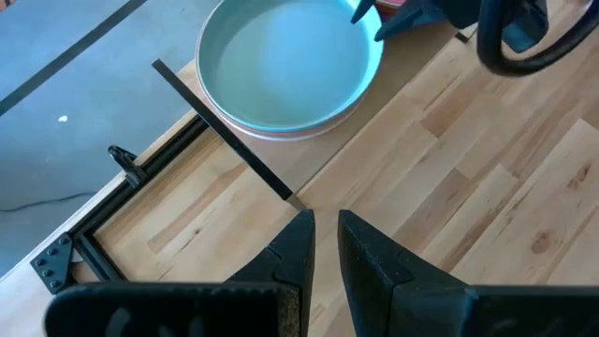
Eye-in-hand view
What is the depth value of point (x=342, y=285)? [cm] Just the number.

41.7

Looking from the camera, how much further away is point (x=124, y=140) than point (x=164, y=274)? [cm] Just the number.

97.5

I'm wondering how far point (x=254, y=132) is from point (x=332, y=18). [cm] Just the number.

15.6

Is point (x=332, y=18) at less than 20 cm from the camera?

no

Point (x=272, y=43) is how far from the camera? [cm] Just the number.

32.8

